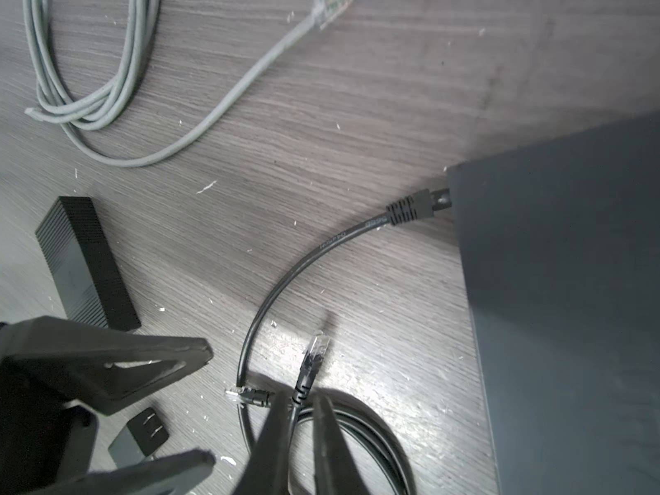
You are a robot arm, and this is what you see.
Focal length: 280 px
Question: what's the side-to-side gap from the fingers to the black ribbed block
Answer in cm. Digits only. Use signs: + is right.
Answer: -21.2

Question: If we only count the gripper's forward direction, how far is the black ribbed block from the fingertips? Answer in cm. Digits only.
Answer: 17.7

